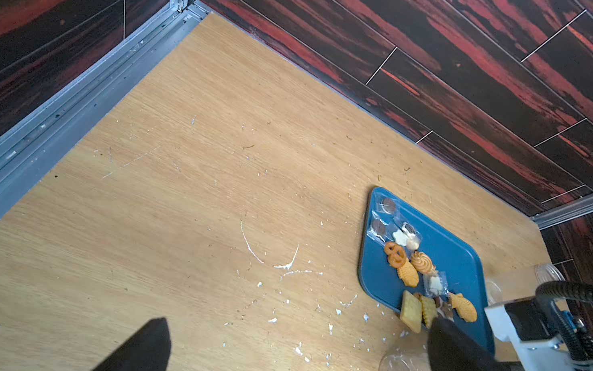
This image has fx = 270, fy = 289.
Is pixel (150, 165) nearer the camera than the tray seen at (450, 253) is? Yes.
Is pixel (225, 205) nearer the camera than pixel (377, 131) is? Yes.
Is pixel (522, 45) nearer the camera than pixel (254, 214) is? No.
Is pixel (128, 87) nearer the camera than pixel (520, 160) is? Yes.
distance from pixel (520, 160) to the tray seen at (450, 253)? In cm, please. Approx. 37.6 cm.
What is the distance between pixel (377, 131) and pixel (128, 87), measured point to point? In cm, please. Approx. 53.7 cm.
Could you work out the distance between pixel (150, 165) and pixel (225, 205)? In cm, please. Approx. 11.5 cm.
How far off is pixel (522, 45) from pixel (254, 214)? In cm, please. Approx. 60.2 cm.
